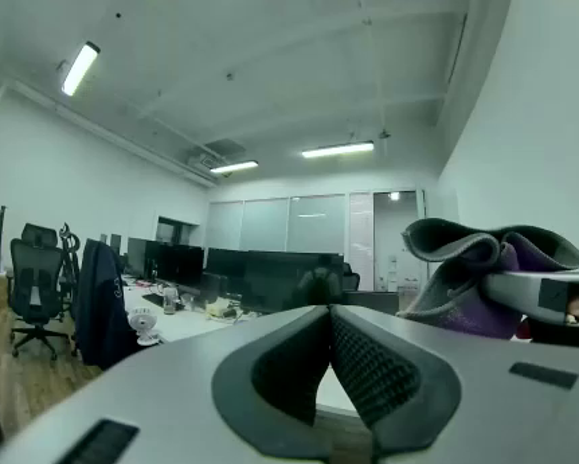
**Camera distance of the point at (372,102)?
A. 2.78 m
B. 1.39 m**
A. 2.78 m

**hey which is further back, the point at (160,219) or the point at (445,159)
A. the point at (445,159)
B. the point at (160,219)**
B. the point at (160,219)

**Quick one: depth of the point at (226,84)?
A. 2.84 m
B. 0.87 m
C. 0.49 m
D. 1.58 m**
A. 2.84 m

**Is the point at (262,74) nearer to the camera than the point at (169,148), or the other way round?
A. the point at (169,148)
B. the point at (262,74)**
B. the point at (262,74)

**Guess how far the point at (499,166) is from the lens.
A. 1.09 m
B. 1.86 m
C. 3.17 m**
A. 1.09 m

